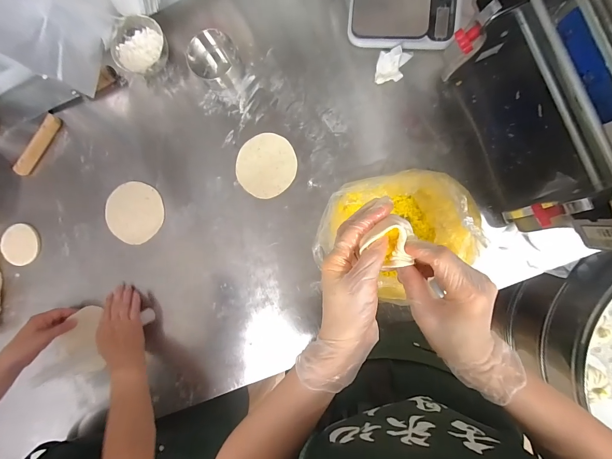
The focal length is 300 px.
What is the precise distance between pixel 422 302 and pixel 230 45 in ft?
1.940

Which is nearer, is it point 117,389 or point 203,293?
point 117,389

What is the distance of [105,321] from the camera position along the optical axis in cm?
58.6

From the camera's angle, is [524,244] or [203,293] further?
[203,293]

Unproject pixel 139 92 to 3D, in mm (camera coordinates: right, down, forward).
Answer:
(-378, -312, 673)

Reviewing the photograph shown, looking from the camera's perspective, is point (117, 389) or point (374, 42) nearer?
point (117, 389)

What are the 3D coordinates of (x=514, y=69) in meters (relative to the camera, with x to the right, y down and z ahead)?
(0.368, -0.282, 0.521)

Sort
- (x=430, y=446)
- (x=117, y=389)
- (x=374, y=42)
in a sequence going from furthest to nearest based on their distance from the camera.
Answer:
(x=374, y=42)
(x=117, y=389)
(x=430, y=446)

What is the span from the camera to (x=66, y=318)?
61.7cm

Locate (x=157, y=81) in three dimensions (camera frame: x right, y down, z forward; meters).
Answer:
(-0.328, -0.326, 0.652)

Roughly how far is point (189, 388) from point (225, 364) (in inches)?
3.57

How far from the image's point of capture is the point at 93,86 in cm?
59.4

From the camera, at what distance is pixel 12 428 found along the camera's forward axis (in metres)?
0.669

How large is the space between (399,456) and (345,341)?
0.097 meters

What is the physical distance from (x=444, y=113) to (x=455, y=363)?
0.469 metres

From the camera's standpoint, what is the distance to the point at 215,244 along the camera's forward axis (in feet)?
2.017

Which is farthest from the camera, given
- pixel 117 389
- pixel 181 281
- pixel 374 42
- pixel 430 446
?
pixel 181 281

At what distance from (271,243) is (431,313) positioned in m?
0.378

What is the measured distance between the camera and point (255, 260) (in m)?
0.600

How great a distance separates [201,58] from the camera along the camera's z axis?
23.35 inches

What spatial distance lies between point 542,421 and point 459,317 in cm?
13.7

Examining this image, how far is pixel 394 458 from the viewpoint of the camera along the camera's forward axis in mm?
243

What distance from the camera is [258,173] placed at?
59.4 centimetres
